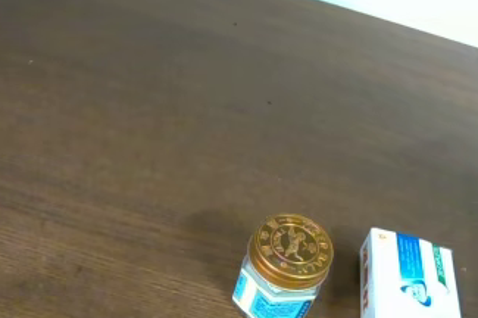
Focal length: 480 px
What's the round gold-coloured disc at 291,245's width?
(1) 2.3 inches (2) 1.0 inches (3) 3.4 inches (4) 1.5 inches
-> 4
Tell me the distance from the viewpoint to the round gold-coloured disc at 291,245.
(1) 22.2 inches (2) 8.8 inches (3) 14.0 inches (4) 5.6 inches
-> 2
